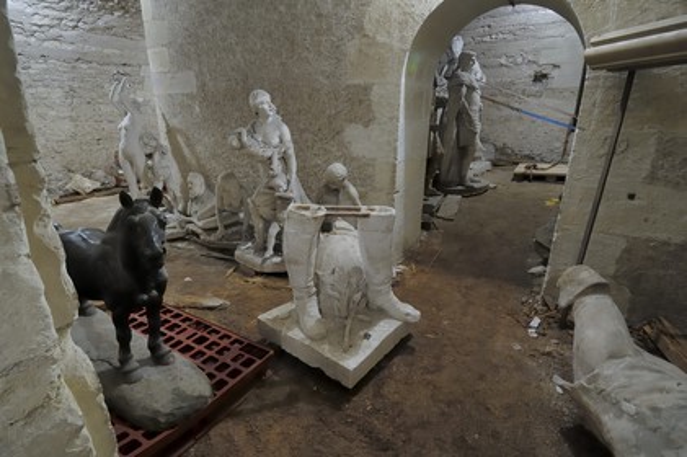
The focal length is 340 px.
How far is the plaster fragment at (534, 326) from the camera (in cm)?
225.1
